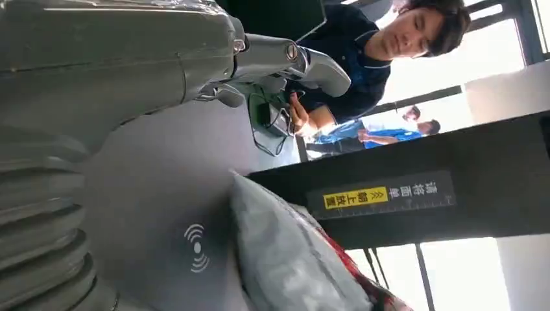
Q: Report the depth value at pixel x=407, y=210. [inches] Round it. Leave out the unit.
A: 15
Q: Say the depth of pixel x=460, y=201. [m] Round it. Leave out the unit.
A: 0.36
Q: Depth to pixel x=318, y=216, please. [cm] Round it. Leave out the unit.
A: 43
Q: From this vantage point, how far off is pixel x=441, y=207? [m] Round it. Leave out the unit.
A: 0.37
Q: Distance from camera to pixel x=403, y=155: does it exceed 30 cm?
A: yes
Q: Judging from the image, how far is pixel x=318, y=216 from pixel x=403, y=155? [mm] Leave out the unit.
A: 155
